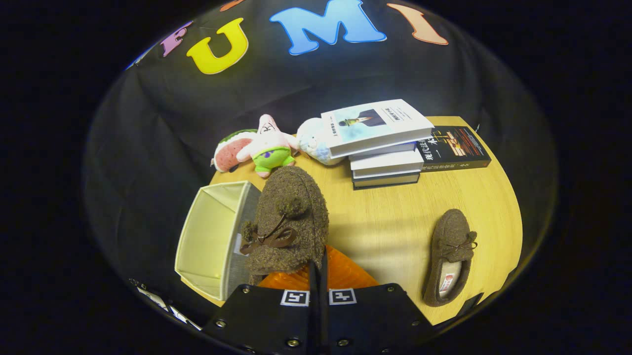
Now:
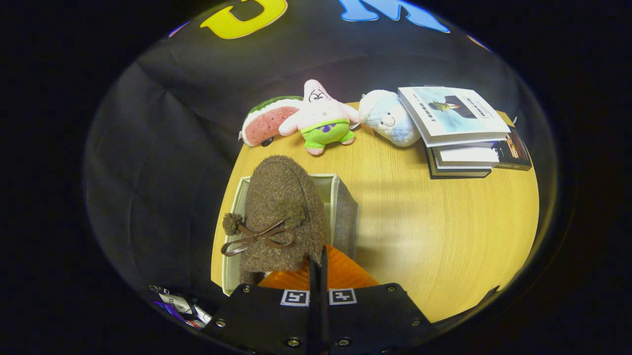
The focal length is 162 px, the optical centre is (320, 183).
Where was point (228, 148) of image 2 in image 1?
[204, 173]
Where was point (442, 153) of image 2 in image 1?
[353, 162]
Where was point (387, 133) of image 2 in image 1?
[313, 155]
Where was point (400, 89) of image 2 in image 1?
[322, 115]
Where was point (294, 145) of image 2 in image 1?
[252, 170]
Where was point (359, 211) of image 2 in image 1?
hidden
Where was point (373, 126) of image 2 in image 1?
[305, 150]
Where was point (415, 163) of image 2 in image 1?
[341, 178]
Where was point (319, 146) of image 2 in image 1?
[265, 170]
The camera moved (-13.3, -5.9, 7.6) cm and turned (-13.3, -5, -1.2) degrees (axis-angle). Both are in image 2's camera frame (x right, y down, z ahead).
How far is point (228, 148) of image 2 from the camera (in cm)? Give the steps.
Match in image 1: (204, 173)
Lens distortion: too large to triangulate
Depth ≈ 89.1 cm
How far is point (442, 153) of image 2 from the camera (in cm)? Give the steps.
Match in image 1: (353, 162)
Lens distortion: too large to triangulate
Depth ≈ 24.8 cm
